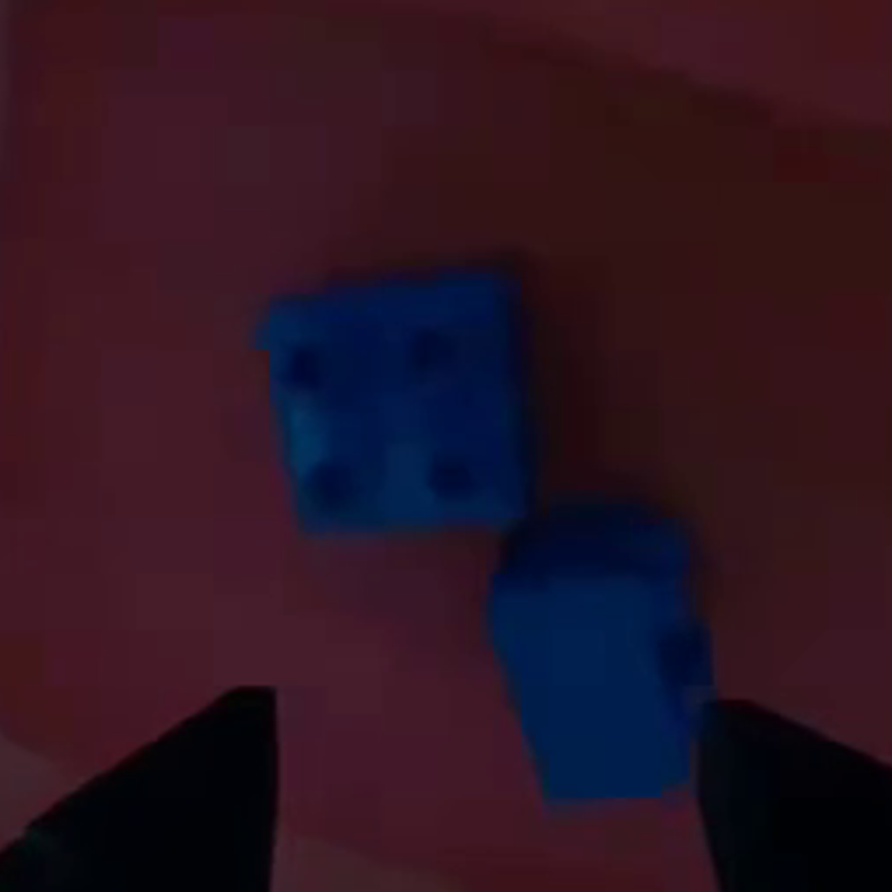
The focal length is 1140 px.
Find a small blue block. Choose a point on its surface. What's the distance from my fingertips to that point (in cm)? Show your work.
Where the fingertips would meet: at (504, 734), depth ≈ 10.9 cm
Small blue block: at (400, 379), depth ≈ 14.8 cm
Forward = object depth - fingertip depth = 14.8 - 10.9 = 3.9 cm
Right of the fingertips ≈ -1.0 cm
Down from the fingertips ≈ -3.9 cm
Distance = √(forward² + right² + down²) = √(3.9² + (-1.0)² + (-3.9)²) = 5.6 cm
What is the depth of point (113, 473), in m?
0.190
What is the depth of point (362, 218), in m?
0.165
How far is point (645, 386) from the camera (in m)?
0.166
